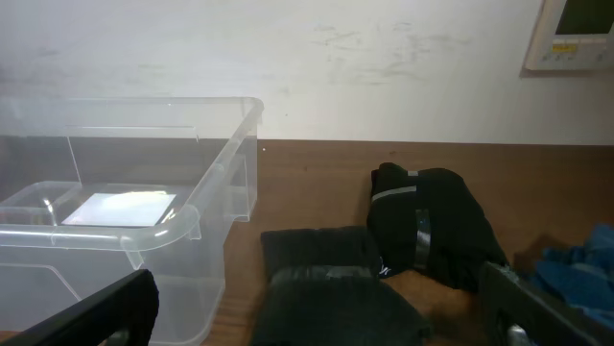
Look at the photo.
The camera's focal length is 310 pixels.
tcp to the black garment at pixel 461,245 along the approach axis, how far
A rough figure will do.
167 mm
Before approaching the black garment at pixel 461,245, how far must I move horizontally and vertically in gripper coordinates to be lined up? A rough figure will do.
right 148 mm and down 114 mm
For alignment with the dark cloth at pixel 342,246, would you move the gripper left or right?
right
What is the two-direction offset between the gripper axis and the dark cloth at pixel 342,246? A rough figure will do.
right 36 mm and down 125 mm
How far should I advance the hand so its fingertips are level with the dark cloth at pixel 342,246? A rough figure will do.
179 mm
